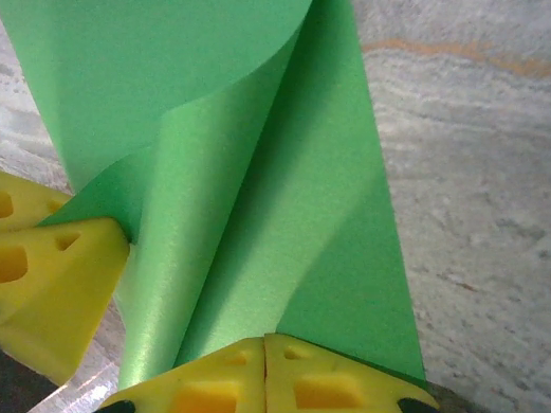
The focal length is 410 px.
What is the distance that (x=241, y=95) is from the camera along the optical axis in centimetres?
6.9

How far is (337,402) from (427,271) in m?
0.029

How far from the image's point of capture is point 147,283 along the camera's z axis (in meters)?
0.100

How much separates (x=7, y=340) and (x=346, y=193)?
0.073m

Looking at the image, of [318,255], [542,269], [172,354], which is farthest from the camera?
[172,354]

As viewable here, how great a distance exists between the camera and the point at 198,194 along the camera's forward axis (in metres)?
0.081

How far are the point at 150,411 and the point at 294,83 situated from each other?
5.5cm

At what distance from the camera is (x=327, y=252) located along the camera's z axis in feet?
0.245

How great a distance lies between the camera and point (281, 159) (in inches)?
2.87

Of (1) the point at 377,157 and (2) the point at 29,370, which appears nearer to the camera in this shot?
(1) the point at 377,157

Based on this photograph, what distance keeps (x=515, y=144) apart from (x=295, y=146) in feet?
0.107

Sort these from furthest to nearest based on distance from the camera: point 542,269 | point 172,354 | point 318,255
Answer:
point 172,354 → point 318,255 → point 542,269

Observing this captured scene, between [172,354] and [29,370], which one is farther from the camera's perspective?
[172,354]

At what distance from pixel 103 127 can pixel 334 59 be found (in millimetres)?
67

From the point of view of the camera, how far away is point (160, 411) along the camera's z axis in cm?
6.2

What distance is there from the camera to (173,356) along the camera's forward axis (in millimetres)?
113

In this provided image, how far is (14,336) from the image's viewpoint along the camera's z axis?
82mm

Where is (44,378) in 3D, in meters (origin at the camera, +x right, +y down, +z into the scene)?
(-0.054, 0.040, 0.095)

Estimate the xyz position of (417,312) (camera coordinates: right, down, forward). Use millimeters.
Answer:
(23, 17, 69)

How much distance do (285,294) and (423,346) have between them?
2.7 centimetres

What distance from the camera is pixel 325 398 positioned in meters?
0.074

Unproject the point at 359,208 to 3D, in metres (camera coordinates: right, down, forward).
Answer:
(0.014, 0.000, 0.068)
